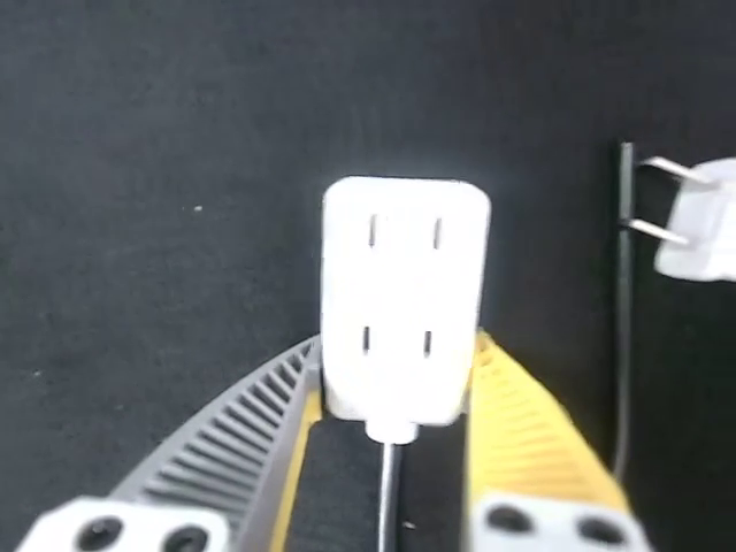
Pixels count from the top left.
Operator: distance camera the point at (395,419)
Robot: 10.7 centimetres
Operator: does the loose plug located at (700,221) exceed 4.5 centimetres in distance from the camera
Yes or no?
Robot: Yes
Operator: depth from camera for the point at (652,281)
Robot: 10.4 centimetres
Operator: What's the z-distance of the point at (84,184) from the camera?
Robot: 10.7 centimetres
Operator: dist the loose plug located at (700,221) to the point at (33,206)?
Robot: 13.0 centimetres
